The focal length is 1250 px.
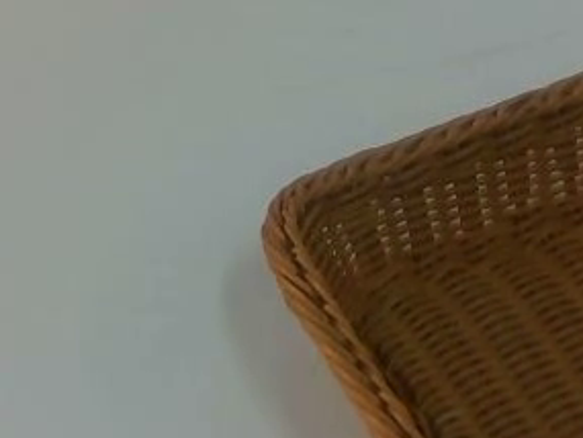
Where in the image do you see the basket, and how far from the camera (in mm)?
(336,326), 463 mm

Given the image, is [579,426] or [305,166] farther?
[305,166]

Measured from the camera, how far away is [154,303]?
1.827 ft

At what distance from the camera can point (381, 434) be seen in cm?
42.9

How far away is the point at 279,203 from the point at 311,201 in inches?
0.54

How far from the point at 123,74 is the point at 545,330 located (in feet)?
0.930

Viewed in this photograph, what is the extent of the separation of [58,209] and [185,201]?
62 millimetres

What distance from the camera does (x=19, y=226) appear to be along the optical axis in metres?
0.602

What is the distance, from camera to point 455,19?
701 mm

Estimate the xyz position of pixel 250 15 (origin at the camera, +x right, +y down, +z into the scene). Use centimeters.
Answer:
(-2.3, -11.3, 71.9)

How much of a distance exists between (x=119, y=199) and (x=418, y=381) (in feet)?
0.611

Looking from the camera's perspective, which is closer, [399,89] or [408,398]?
[408,398]

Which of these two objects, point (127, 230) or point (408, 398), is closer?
point (408, 398)

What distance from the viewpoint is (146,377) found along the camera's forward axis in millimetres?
525

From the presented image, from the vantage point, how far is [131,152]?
63.6cm

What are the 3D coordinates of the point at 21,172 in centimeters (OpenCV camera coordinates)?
(-13.4, -2.3, 63.0)

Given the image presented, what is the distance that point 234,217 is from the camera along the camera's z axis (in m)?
0.594

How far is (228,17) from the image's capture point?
2.360 feet
